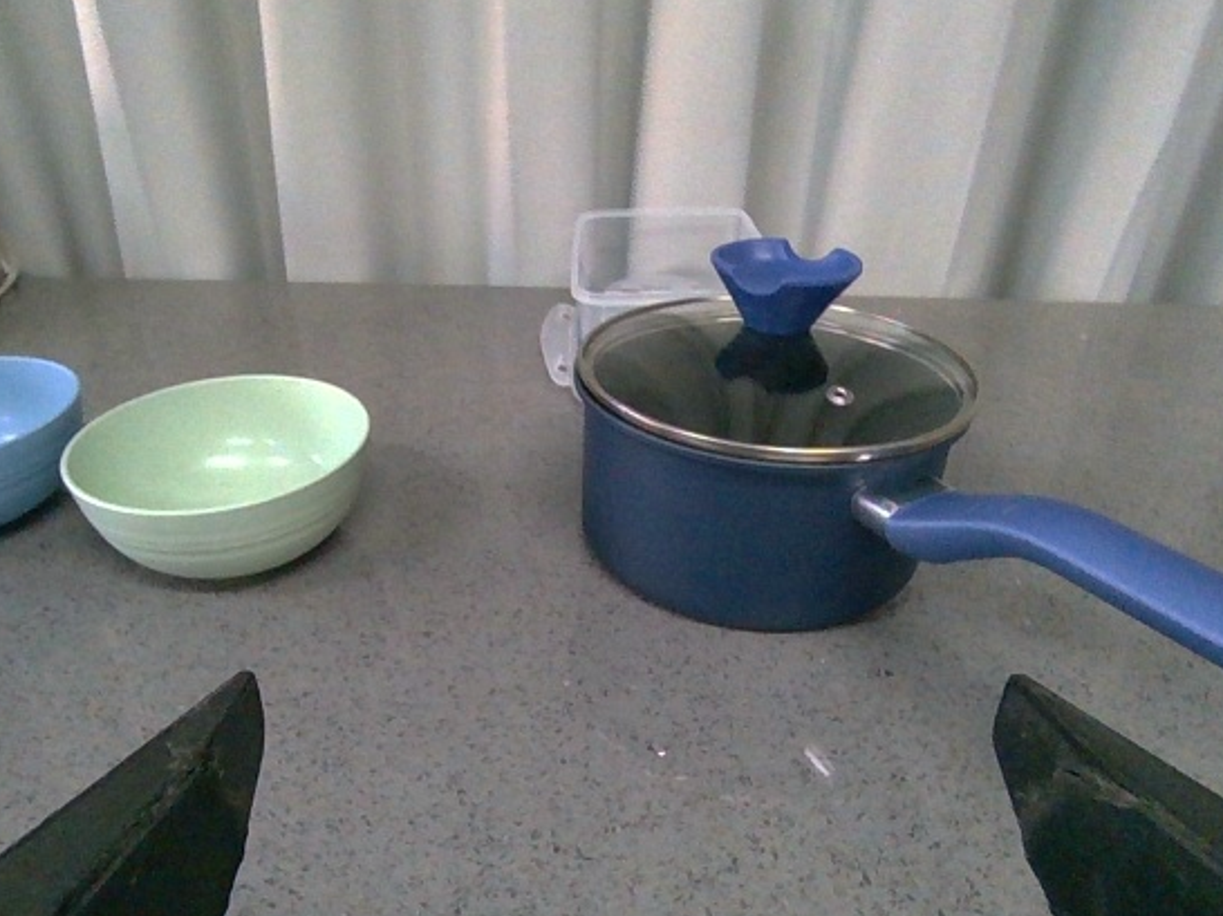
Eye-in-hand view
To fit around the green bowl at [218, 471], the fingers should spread 12.5 centimeters.
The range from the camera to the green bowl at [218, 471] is 45.8 centimeters.
